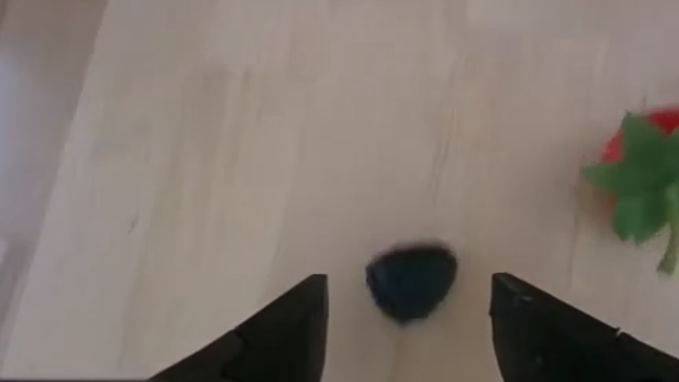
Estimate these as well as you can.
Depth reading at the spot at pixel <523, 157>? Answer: 13.3 cm
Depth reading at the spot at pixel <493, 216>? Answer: 13.1 cm
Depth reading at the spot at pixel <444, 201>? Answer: 13.5 cm
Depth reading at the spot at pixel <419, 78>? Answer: 14.4 cm
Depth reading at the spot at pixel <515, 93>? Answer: 13.7 cm
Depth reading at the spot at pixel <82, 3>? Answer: 17.9 cm
